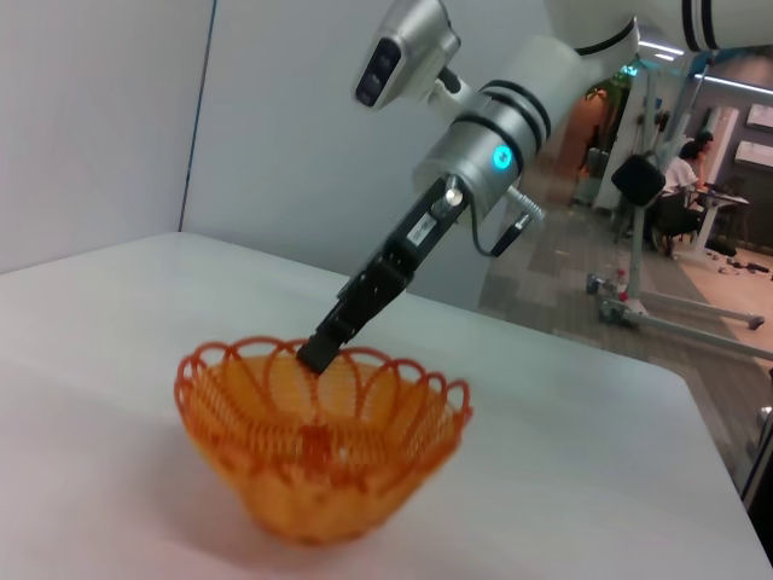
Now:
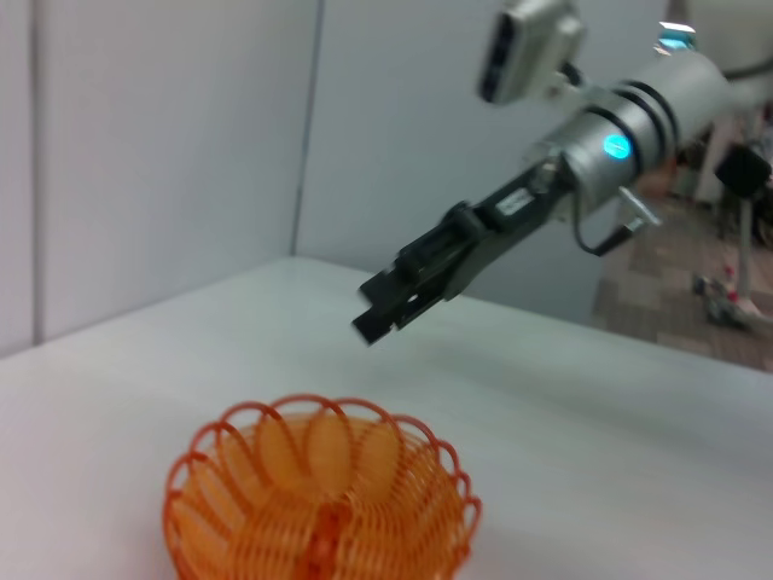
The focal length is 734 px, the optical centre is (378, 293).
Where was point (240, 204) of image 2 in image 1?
[120, 174]
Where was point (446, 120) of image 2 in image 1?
[340, 101]
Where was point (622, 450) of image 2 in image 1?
[491, 426]
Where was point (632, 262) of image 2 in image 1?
[531, 263]
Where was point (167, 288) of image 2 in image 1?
[33, 258]
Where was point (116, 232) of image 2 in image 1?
out of view
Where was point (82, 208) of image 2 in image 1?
out of view
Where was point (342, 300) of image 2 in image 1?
[227, 278]
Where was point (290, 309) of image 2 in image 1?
[169, 285]
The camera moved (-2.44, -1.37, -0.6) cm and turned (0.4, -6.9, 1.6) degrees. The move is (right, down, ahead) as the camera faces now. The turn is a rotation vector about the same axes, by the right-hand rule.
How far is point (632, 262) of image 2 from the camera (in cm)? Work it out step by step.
Match in image 1: (531, 263)
Lens distortion: small
Corrected for the turn = (531, 263) rotated by (-0.4, 6.9, -1.6) degrees = (625, 262)
Shift in x = 625 - 632 = -7 px, too small to triangulate
Estimated depth ≈ 447.7 cm
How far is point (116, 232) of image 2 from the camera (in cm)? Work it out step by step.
Match in image 1: out of view, so can't triangulate
Estimated depth ≈ 57.5 cm
